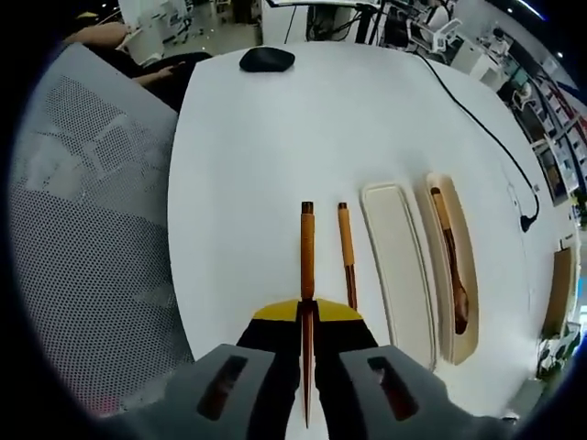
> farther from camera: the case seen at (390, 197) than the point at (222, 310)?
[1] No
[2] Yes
[2]
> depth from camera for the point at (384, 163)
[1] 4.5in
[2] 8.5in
[2]
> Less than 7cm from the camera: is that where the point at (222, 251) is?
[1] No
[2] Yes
[1]
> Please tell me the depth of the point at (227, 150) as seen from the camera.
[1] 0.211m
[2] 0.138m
[1]
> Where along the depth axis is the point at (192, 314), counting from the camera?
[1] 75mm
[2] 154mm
[2]
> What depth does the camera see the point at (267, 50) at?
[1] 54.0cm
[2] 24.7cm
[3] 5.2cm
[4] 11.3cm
[2]
